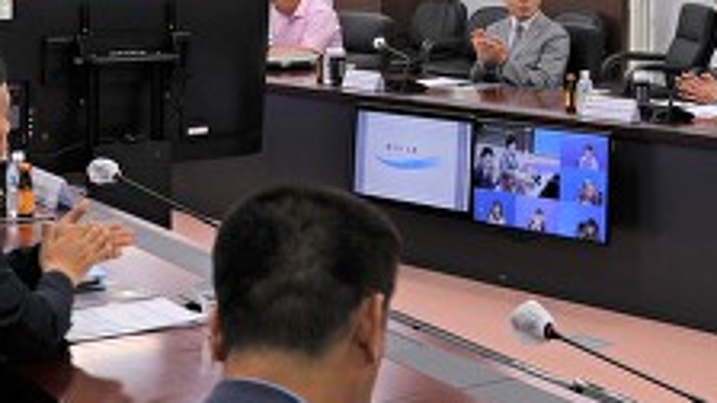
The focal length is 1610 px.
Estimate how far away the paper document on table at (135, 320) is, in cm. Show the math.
Edges: (65, 336), (203, 315)
Real size: about 26.2 cm
Size in the image = sqrt((203 - 65)^2 + (336 - 315)^2) = 140 px
Distance from the camera = focal length * real size / size in the image = 1610 * 26.2 / 140 = 301.3 cm
